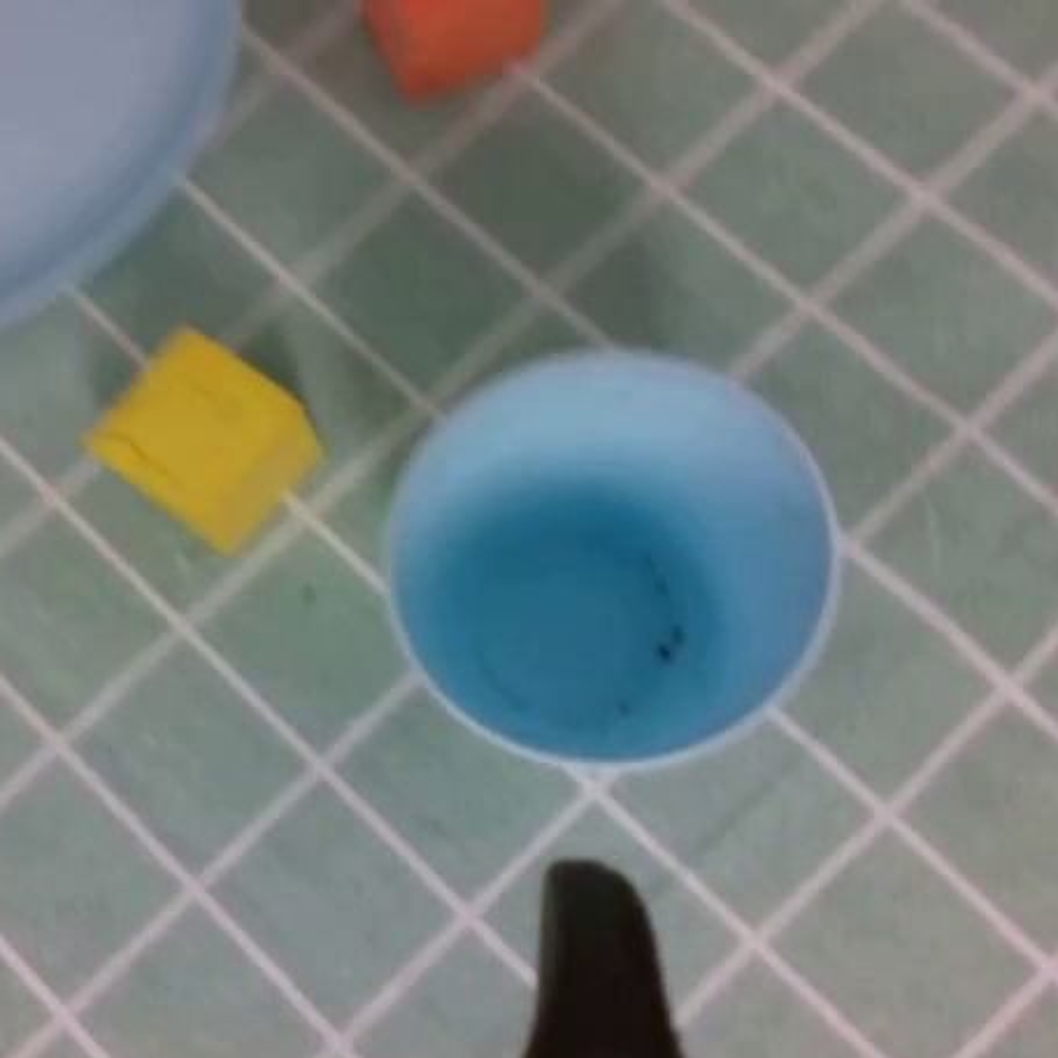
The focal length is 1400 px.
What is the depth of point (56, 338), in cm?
35.3
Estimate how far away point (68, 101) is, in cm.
36.3
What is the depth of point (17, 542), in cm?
34.2
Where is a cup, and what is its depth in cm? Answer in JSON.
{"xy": [610, 561], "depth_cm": 32.4}
